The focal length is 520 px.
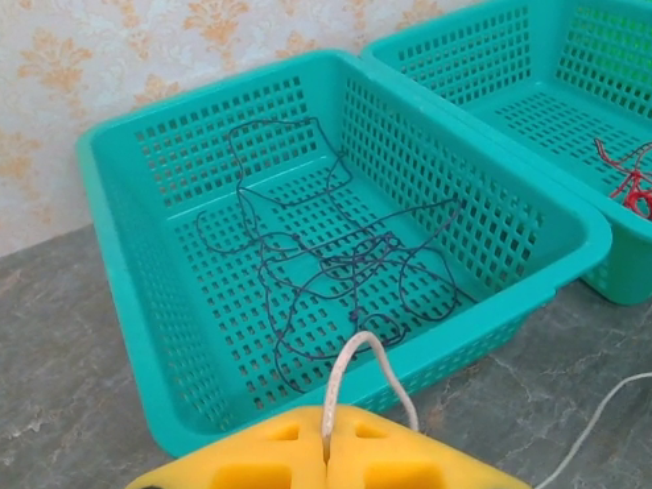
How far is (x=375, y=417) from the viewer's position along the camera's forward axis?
8.6 cm

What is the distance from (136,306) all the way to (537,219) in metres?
0.244

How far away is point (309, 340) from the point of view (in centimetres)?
37.8

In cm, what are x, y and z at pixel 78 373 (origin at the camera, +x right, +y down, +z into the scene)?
(-18.6, 9.7, 38.6)

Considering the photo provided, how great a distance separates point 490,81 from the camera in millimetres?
573

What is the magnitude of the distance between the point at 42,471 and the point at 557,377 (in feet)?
1.114

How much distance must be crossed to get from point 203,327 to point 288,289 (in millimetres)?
72

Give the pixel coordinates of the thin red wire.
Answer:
[638, 182]

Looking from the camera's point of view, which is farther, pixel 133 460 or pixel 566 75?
pixel 566 75

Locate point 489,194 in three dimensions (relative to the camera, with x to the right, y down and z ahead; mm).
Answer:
(111, -34, 355)

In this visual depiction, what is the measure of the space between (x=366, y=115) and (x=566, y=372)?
0.269 metres

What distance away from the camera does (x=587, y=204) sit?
296mm

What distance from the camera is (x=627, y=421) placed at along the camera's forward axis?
310 millimetres

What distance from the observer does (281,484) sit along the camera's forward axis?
0.237 ft

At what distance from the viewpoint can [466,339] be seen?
245 mm

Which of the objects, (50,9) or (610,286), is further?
(50,9)

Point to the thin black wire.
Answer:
(338,269)

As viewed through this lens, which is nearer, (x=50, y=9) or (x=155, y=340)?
(x=155, y=340)

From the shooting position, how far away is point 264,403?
34.5 centimetres
